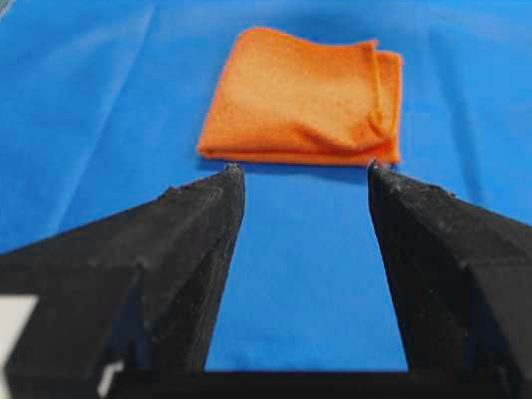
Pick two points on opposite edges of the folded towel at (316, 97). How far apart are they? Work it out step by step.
Actual size ≈ 14.5 cm
Edges: (215, 94), (400, 101)
Size in pixels = √((400 − 215)² + (101 − 94)²) = 185 px
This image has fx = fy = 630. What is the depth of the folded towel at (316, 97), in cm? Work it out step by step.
Distance = focal length × actual size / size in pixels = 630 × 14.5 / 185 = 49.4 cm
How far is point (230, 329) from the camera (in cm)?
36.3
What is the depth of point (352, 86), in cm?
50.5
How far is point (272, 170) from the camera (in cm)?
46.0
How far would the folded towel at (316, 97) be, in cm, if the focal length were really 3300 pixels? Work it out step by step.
Distance = focal length × actual size / size in pixels = 3300 × 14.5 / 185 = 258.6 cm
